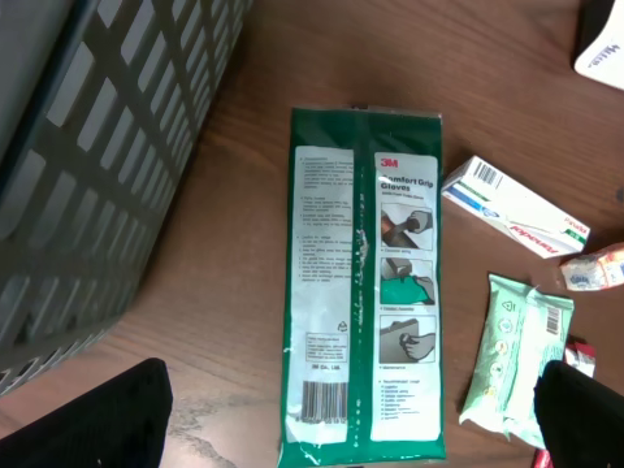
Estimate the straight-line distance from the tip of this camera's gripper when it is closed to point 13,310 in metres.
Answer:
0.12

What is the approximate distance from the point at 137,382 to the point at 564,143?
1.468ft

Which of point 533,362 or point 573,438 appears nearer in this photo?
point 573,438

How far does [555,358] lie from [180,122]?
0.35 metres

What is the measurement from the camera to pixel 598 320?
0.38m

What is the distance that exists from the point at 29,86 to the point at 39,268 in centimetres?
7.2

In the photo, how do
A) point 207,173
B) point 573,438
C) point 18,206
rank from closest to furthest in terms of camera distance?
1. point 573,438
2. point 18,206
3. point 207,173

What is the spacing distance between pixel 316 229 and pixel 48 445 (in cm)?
29.7

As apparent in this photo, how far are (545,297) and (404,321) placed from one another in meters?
0.14

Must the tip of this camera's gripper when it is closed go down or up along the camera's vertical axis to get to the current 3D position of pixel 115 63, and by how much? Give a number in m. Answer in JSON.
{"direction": "up", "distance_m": 0.093}

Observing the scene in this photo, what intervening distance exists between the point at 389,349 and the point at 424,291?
0.186 ft

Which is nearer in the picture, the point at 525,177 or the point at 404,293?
the point at 404,293

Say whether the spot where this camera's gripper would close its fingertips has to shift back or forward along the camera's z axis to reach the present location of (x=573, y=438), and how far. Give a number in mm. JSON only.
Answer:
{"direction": "back", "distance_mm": 18}

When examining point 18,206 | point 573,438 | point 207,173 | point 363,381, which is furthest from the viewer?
point 207,173

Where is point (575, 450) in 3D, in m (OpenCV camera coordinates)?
(0.051, 0.042, 0.077)

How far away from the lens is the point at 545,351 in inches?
13.59

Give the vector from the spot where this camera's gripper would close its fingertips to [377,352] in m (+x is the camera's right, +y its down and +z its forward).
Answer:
(0.046, 0.063, 0.246)

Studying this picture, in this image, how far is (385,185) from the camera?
0.37 metres

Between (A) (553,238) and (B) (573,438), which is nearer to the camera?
(B) (573,438)

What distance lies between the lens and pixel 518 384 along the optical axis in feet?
1.10

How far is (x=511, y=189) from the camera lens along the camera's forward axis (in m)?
0.34

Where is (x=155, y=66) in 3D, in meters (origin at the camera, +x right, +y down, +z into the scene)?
(-0.068, -0.073, 0.190)

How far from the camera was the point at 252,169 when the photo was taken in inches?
14.69

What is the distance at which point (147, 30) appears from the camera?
16.9 centimetres

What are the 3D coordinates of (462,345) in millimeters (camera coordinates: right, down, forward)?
(134, 99, 365)

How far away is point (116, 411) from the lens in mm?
80

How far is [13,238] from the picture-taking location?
0.440 ft
